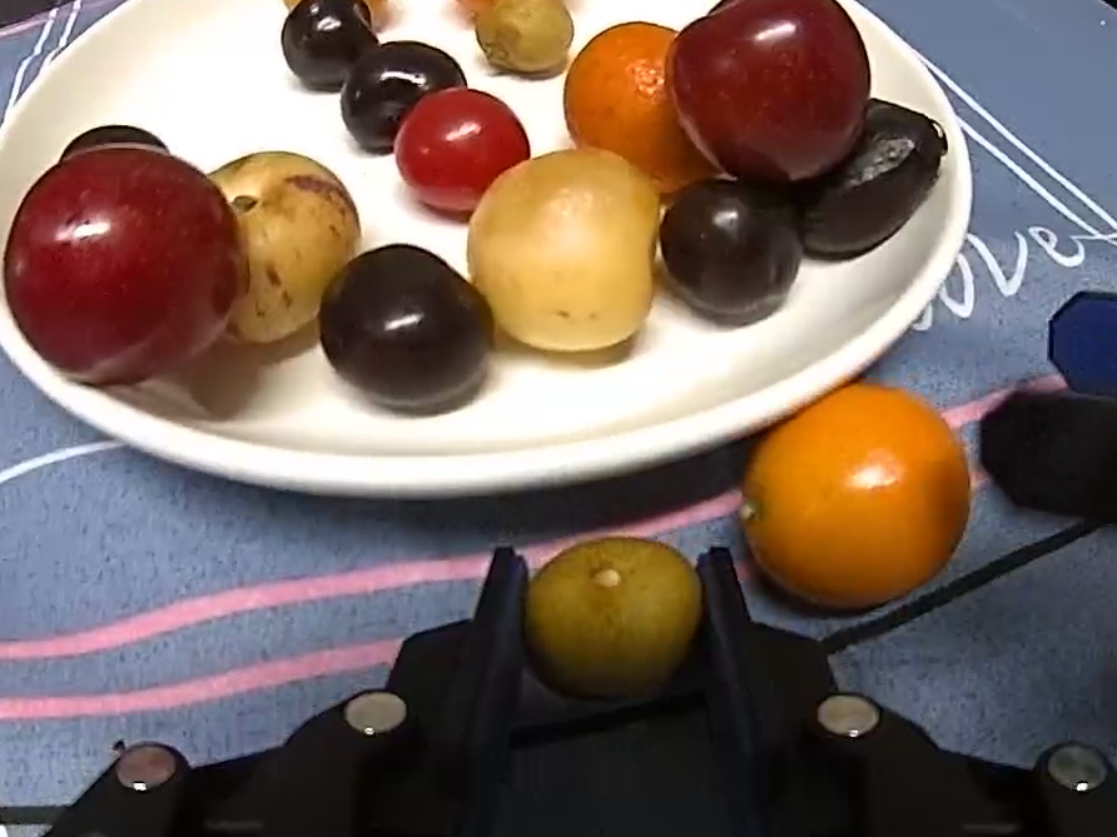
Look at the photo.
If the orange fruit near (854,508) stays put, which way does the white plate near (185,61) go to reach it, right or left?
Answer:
right
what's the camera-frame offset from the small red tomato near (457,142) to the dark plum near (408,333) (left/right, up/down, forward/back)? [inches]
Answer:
left 0.0 inches, then down 1.7 inches, then back 1.4 inches
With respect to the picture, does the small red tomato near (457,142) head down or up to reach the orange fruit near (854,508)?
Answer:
down
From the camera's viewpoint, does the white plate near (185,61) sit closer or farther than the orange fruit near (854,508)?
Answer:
farther
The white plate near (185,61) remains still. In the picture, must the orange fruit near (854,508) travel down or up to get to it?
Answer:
up
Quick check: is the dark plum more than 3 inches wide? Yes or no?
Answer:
no
